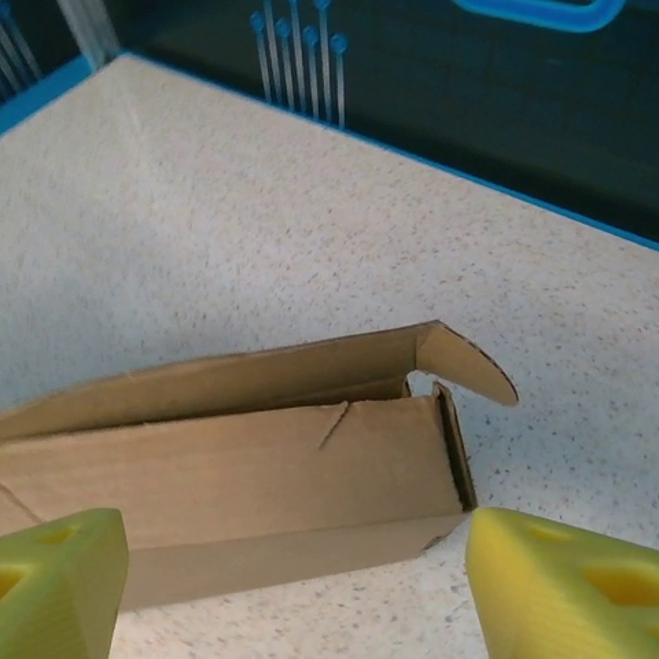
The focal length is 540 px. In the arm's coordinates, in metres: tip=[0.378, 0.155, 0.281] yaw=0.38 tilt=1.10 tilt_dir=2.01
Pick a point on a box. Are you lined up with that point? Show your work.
Box: at (256, 470)
Going straight down, the gripper lands: below the picture
Offset right in the picture ≈ -0.026 m
Offset up in the picture ≈ 0.053 m
Picture right, in the arm's axes = (cos(yaw), sin(yaw)) = (cos(0.38), sin(0.38)) = (0.929, 0.371)
Picture up, in the arm's axes = (-sin(yaw), cos(yaw)) = (-0.371, 0.929)
Move = offset right × picture right + offset up × picture up = -0.026 × (0.929, 0.371) + 0.053 × (-0.371, 0.929) = (-0.044, 0.040) m
New position = tip + move = (0.378, 0.155) + (-0.044, 0.040) = (0.334, 0.195) m
Length of the move = √((-0.044)² + 0.040²) = 0.059 m
Lined up (within 0.02 m)? 0.059 ≥ 0.02, so no
